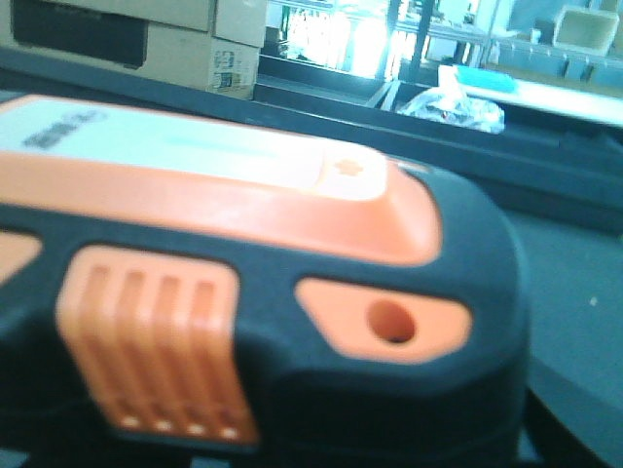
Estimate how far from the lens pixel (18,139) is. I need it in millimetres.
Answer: Close to 74 mm.
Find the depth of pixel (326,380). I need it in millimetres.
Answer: Approximately 52 mm.
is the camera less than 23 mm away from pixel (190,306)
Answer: No
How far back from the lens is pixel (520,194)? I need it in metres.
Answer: Looks like 0.735 m.
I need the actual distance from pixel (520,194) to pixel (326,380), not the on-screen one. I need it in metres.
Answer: It's about 0.756 m.
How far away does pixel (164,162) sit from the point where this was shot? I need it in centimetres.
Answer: Its depth is about 7.4 cm.
